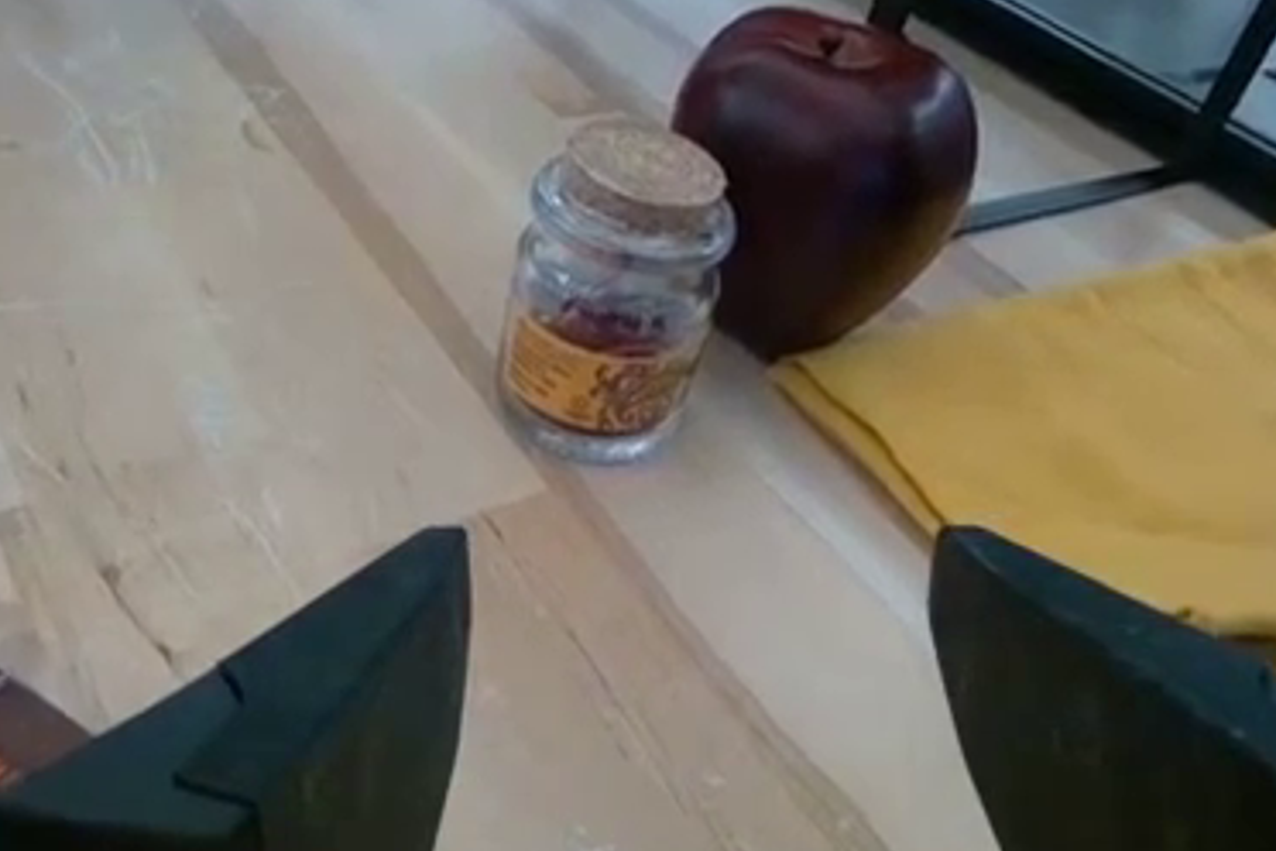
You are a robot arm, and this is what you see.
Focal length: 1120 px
If the left half of the photo were blacked out, could you still see the part of the yellow cloth at (1226, 423)?
Answer:
Yes.
To swap the dark red apple at (824, 104) and the small cork-lidded jar at (632, 224), which way should someone at the camera slide the small cork-lidded jar at (632, 224), left or right?
Answer:
Right.
With image x growing to the right, if the target is the small cork-lidded jar at (632, 224) and the gripper is at the dark red apple at (824, 104), is the error (target x minus gripper x) positive or negative?
Answer:
Negative.
Where should a robot be, left or right of the yellow cloth at (1226, 423), to push it away from the side edge of the picture it's nearest?
Answer:
Right.
